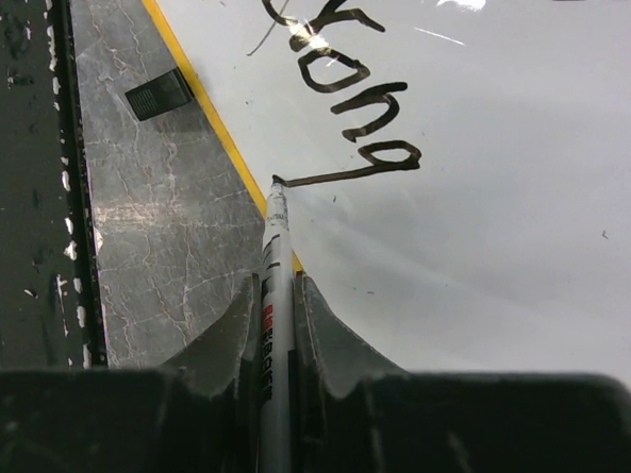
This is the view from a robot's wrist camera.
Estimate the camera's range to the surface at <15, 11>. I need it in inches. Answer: 7
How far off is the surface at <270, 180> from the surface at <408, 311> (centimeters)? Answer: 8
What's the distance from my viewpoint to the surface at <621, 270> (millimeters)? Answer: 144
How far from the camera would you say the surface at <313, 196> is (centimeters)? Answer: 18
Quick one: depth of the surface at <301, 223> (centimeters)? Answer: 19
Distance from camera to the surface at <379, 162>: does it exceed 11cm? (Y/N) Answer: Y
